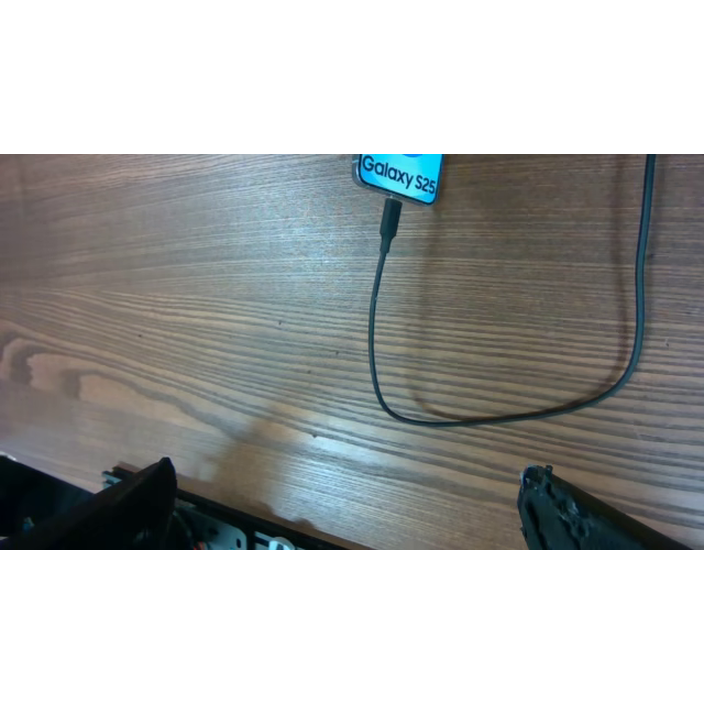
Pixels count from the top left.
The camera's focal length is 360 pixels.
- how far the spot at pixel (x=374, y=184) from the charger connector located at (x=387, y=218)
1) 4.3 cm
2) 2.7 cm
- 1
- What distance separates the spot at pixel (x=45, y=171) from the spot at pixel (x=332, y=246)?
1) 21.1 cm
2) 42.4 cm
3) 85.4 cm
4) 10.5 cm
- 2
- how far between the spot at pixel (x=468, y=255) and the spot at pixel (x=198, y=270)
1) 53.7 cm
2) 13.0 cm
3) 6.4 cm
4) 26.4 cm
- 4
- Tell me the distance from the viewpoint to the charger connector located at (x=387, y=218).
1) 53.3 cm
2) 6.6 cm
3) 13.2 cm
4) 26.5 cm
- 4
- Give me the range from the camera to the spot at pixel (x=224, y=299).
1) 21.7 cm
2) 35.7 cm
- 2
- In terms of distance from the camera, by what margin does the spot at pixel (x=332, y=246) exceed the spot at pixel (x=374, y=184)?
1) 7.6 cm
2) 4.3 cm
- 1
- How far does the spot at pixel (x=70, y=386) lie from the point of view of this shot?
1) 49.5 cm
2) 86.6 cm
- 1
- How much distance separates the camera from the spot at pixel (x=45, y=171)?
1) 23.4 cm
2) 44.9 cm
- 2
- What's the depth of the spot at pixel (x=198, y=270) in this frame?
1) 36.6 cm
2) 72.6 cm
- 1
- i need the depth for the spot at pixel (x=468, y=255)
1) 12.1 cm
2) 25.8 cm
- 2
